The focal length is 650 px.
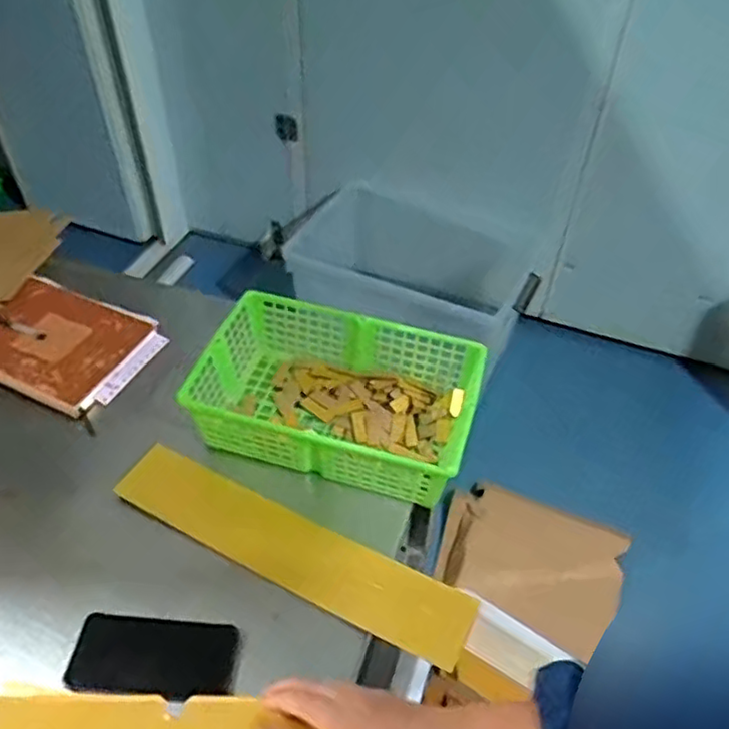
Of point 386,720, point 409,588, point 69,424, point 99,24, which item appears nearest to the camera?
point 386,720

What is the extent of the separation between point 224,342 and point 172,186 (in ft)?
4.332

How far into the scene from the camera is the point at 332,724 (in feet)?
1.532

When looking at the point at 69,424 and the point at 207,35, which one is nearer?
the point at 69,424

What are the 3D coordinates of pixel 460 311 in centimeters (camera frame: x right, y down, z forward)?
(22.6, -12.4, 154.3)

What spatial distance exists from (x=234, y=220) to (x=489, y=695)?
1498 mm

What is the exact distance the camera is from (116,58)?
171.3cm

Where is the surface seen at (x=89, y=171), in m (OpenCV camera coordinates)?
(-0.828, -0.580, 1.963)

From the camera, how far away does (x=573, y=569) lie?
58.81 inches

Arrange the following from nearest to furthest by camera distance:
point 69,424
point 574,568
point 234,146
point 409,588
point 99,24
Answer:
point 409,588 < point 69,424 < point 574,568 < point 99,24 < point 234,146

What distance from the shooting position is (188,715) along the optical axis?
0.496 meters

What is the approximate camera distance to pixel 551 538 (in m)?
1.488

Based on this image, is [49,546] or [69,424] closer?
[49,546]

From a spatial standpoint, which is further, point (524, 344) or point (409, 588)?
point (524, 344)

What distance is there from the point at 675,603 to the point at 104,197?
207.4 centimetres

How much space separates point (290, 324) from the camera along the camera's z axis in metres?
0.890

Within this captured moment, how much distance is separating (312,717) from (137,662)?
0.847 ft

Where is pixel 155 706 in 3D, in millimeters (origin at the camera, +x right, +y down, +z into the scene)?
(-159, 260, 495)

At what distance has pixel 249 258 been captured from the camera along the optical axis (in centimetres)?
208.4

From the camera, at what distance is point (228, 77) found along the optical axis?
1.795 metres

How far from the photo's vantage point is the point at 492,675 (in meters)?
1.083

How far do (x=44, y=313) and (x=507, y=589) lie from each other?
114.8cm

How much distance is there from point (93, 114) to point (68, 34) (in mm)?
207
